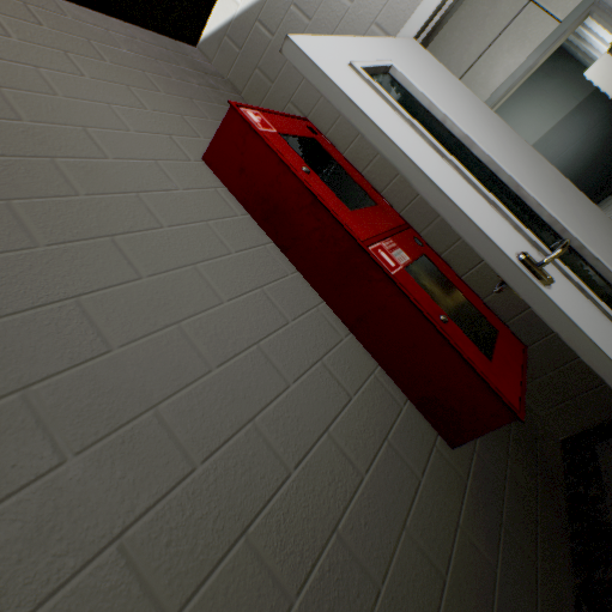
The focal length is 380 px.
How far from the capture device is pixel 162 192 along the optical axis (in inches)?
53.6

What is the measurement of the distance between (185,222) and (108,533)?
0.97 meters

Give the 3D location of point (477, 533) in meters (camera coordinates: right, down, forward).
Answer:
(0.55, 0.73, 1.31)

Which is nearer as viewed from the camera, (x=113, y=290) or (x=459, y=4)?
(x=113, y=290)

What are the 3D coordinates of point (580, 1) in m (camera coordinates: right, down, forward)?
(2.80, -3.12, 3.99)

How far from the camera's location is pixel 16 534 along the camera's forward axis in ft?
1.97

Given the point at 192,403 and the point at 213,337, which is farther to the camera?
the point at 213,337

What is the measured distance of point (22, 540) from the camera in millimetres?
600

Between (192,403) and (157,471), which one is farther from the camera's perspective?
(192,403)

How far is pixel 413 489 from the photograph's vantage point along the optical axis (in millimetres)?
1245

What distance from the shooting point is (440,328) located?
140 centimetres

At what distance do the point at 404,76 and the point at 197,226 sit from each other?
103 cm

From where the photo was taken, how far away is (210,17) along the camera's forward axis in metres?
2.46

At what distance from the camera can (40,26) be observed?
1526mm

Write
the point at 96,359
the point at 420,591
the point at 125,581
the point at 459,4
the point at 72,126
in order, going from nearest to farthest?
the point at 125,581 < the point at 96,359 < the point at 420,591 < the point at 72,126 < the point at 459,4

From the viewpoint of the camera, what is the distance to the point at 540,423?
7.19ft

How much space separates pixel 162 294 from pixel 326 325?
652mm

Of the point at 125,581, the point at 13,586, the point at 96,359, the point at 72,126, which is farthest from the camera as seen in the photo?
the point at 72,126

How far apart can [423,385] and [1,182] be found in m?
1.49

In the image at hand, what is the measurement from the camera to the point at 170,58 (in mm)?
2186

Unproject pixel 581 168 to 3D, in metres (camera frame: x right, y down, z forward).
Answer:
(5.09, -2.58, 7.37)

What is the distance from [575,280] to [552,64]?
813 cm

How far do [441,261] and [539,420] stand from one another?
108cm
